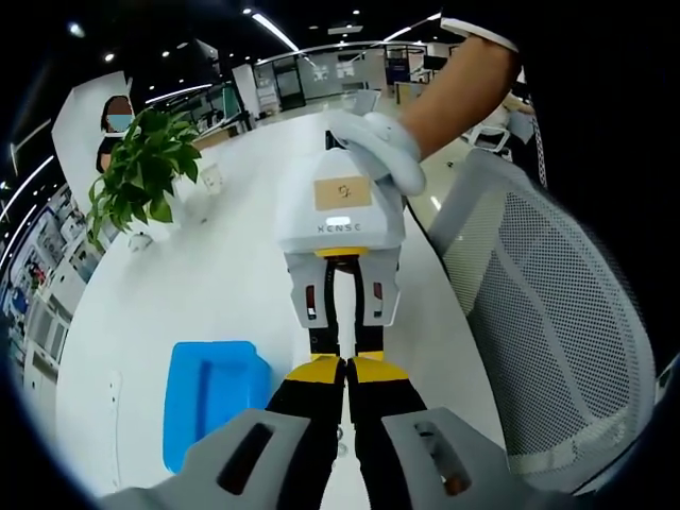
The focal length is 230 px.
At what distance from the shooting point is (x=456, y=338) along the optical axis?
0.737ft

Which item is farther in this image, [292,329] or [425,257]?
[425,257]

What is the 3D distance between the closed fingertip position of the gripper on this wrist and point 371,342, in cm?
5.4

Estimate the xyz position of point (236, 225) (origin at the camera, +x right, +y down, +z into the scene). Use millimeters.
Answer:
(-239, -67, 450)

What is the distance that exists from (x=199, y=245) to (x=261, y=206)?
0.564 feet

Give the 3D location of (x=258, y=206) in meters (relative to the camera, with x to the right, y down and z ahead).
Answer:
(-0.201, -0.116, 0.488)

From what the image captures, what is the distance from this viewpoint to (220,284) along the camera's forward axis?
33.5 cm

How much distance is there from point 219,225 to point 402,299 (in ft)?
1.416

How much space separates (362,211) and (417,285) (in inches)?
8.41

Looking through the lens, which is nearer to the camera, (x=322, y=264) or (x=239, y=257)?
(x=322, y=264)

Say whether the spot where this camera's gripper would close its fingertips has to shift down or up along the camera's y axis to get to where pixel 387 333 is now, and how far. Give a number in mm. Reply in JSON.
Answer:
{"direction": "down", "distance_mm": 30}

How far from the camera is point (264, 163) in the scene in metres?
0.708

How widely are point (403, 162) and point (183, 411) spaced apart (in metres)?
0.320

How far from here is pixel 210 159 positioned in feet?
3.204

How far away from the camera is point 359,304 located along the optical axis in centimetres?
17.1

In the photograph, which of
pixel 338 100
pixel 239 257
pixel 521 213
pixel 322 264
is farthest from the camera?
pixel 338 100

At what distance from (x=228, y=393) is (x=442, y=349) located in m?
0.254

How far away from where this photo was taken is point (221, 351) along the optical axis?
20.6 cm

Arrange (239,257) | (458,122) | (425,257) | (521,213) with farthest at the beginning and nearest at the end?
(239,257) > (425,257) > (521,213) > (458,122)

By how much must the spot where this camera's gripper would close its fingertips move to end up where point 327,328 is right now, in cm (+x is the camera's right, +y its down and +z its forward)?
(-1.7, -0.3, 5.1)

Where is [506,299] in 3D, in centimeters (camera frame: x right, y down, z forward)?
(21.0, 5.6, 23.5)

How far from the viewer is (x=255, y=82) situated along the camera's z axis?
4.092 metres

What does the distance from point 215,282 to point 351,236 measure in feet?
1.102

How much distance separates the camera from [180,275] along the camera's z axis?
0.366 meters

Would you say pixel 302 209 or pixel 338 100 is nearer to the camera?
pixel 302 209

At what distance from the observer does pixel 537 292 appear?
187mm

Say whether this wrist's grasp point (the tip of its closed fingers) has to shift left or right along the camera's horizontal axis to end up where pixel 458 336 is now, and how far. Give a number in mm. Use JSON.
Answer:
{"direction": "right", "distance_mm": 128}
